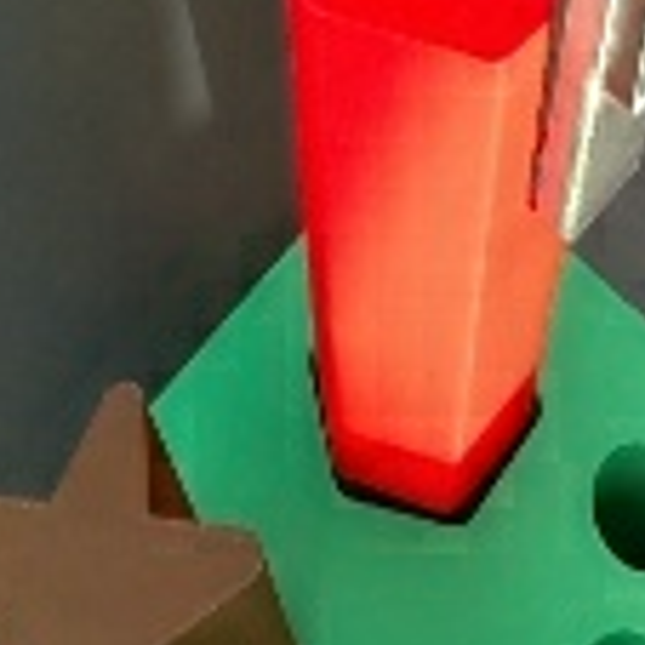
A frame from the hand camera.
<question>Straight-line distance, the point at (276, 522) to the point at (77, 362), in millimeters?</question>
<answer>66 millimeters.</answer>
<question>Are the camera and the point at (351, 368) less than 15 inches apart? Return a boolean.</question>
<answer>True</answer>
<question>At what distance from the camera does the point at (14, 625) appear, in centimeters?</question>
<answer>14.0 centimeters.</answer>
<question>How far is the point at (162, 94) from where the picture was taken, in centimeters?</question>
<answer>23.3 centimeters.</answer>
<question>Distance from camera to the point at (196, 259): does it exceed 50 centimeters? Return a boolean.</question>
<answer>False</answer>
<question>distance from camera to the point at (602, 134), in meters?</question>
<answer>0.112 meters.</answer>
